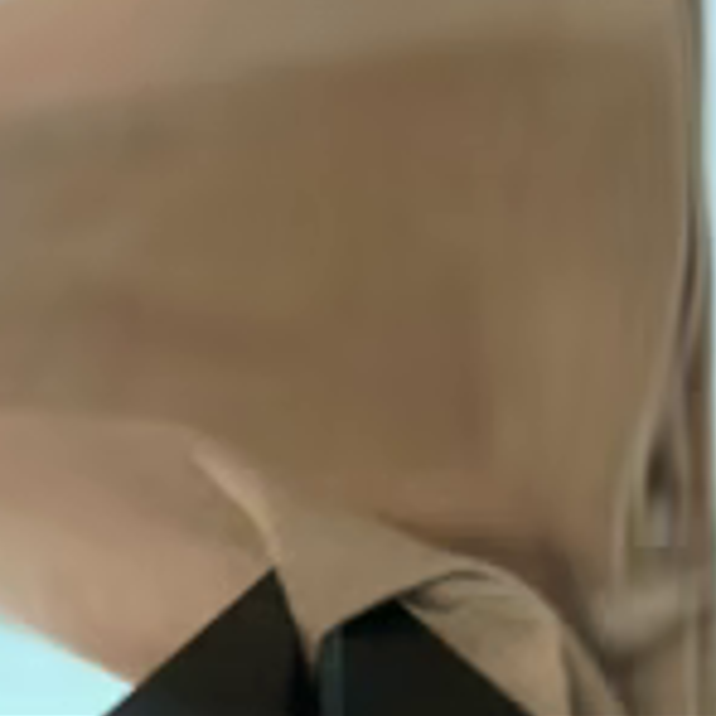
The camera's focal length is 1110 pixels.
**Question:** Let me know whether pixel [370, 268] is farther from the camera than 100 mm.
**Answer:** yes

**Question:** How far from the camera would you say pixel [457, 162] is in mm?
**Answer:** 216 mm

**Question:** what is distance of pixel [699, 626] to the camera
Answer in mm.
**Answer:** 217 mm

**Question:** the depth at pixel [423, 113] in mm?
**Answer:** 217 mm

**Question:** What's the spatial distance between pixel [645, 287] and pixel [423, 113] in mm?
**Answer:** 54 mm

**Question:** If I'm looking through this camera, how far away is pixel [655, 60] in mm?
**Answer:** 194 mm

